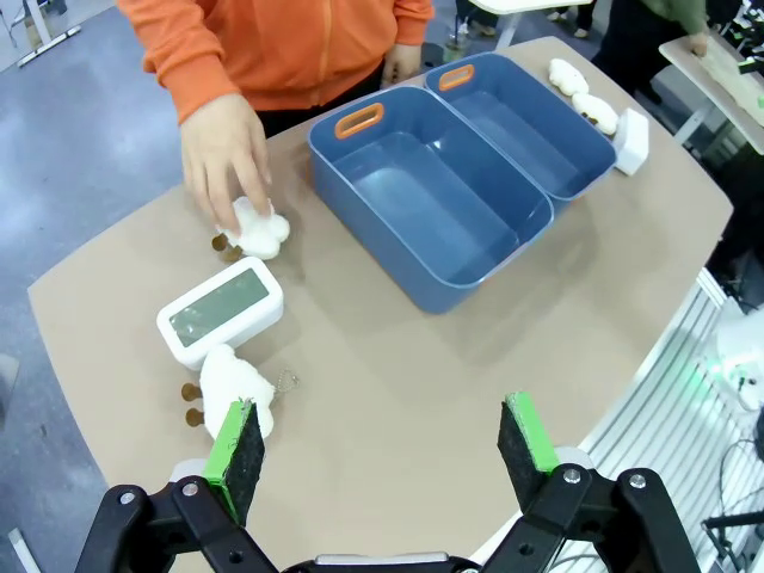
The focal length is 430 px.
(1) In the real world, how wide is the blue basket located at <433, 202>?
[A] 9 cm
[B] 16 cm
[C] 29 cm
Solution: C
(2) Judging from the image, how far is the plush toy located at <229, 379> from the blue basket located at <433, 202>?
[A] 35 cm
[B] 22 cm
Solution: A
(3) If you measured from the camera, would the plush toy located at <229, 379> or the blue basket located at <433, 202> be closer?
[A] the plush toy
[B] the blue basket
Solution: A
